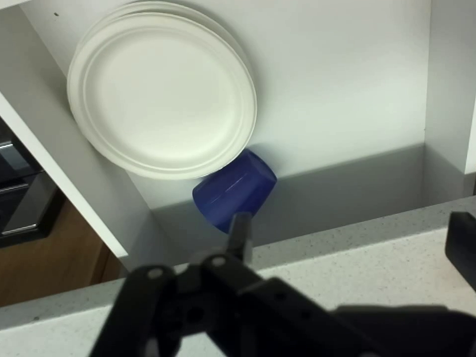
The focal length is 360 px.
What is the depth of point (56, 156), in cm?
31.8
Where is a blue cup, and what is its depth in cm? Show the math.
Pixel: (234, 190)
Edge pixels: (203, 215), (269, 168)
Span in pixels = sqrt((269 - 203)^2 + (215 - 168)^2) = 81 px
True span: about 9.6 cm
Distance = focal length * true span / span in pixels = 360 * 9.6 / 81 = 42.7 cm
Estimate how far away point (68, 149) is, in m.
0.338
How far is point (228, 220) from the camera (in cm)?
41.9
